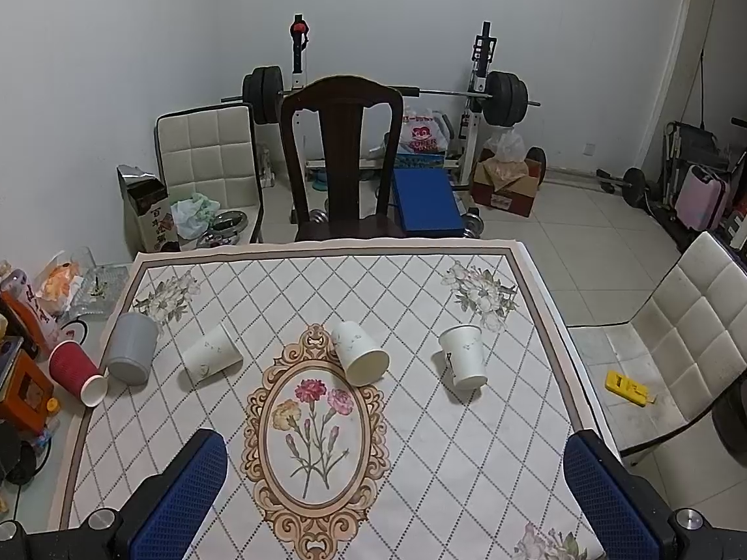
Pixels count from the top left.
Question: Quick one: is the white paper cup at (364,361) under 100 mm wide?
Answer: yes

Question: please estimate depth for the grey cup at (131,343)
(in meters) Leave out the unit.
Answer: 0.570

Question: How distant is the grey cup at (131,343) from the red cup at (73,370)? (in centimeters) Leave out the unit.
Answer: 12.7

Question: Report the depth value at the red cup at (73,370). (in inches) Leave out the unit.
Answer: 20.5

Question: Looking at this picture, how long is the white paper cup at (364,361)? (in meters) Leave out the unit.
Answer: 0.106

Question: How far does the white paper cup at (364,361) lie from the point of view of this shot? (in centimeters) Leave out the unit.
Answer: 59.8

